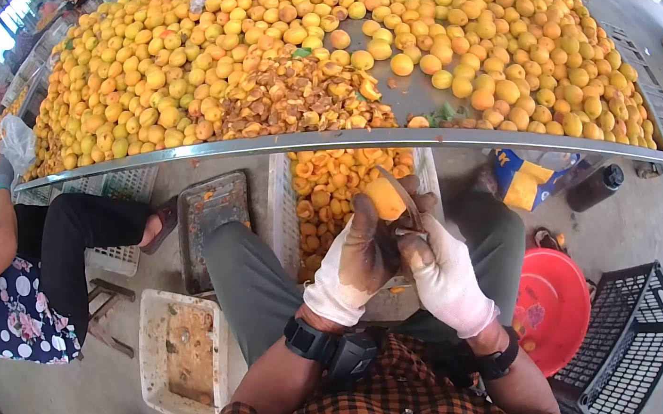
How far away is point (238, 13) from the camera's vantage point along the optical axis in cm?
56.3

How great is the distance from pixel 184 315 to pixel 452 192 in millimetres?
999

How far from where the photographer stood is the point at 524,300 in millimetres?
741

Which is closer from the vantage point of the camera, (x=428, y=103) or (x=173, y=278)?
(x=428, y=103)

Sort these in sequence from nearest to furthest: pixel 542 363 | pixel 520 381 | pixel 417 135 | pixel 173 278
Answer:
pixel 520 381 < pixel 417 135 < pixel 542 363 < pixel 173 278

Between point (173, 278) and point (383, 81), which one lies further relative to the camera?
point (173, 278)

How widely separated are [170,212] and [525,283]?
123.6 cm

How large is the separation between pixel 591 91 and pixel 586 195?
0.607 metres

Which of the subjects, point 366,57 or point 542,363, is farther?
point 542,363

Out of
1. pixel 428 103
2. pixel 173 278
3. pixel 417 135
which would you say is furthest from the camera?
pixel 173 278

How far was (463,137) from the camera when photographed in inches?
16.20

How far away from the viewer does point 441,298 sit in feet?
0.789

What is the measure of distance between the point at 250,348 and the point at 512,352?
1.232 ft

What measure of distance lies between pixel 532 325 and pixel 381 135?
79.1cm

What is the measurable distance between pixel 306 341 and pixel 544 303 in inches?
34.06

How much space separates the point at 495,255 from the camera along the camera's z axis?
38.4 cm

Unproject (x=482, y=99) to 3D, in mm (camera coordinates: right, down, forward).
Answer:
(277, -203, 458)

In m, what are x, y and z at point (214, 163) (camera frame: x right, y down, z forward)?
(-0.440, -0.162, 1.015)

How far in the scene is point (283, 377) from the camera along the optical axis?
0.265m

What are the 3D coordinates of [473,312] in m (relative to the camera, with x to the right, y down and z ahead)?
(0.133, 0.101, 0.238)

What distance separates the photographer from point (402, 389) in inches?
10.87

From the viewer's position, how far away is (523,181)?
29.19 inches

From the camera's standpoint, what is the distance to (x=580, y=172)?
2.201 feet
